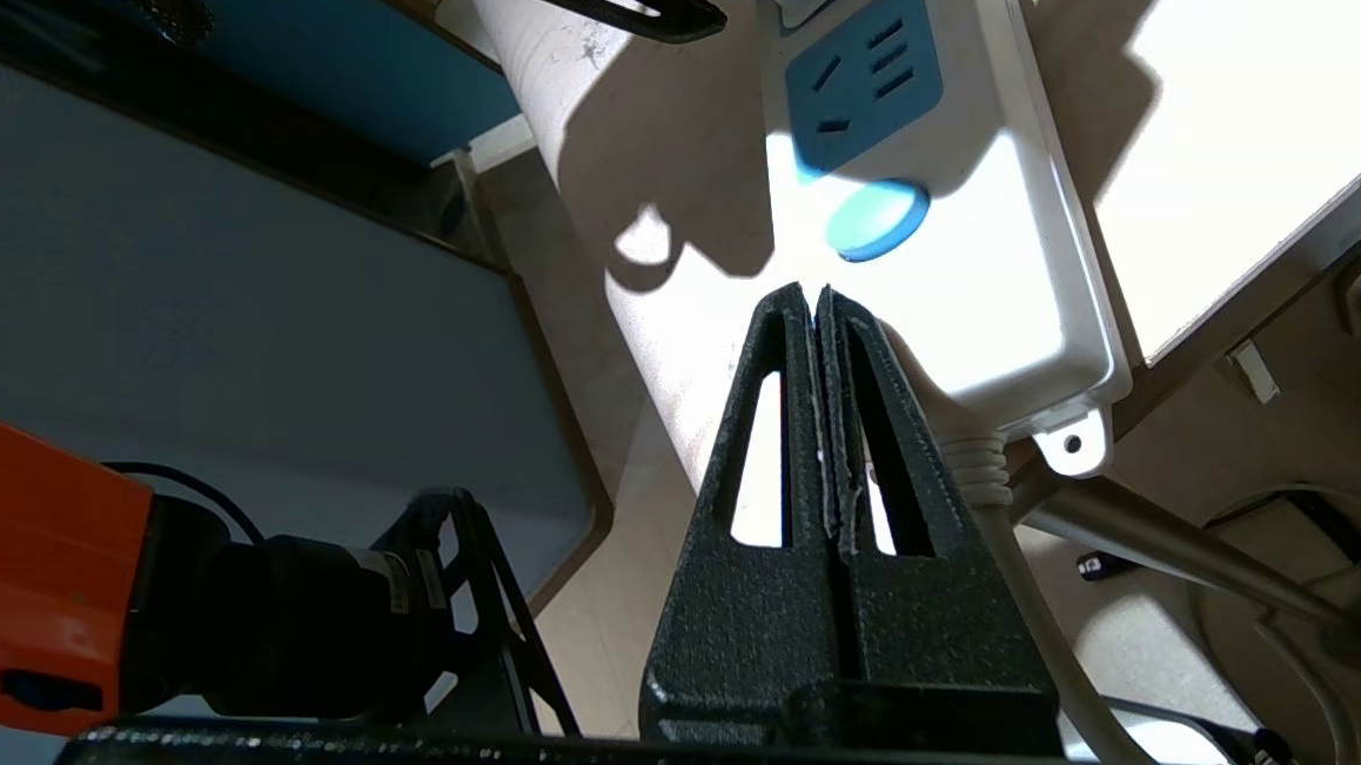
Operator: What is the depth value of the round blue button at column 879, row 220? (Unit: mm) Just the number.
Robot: 133
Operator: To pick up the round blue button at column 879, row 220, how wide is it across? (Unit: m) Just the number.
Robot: 0.017
